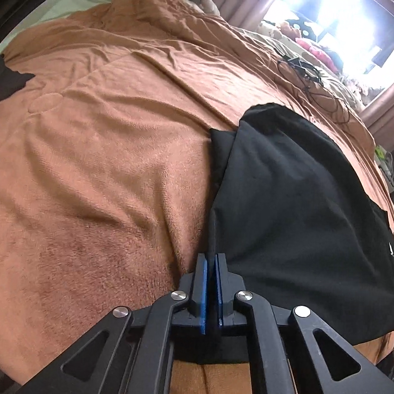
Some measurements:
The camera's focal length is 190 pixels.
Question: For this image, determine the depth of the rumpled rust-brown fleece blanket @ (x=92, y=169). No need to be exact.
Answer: 142 mm.

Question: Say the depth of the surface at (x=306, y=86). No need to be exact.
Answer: 527 mm.

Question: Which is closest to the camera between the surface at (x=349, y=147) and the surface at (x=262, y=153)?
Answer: The surface at (x=262, y=153).

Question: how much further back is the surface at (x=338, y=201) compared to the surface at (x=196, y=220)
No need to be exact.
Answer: 29 mm.

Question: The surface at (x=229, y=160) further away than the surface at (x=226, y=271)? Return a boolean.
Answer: True

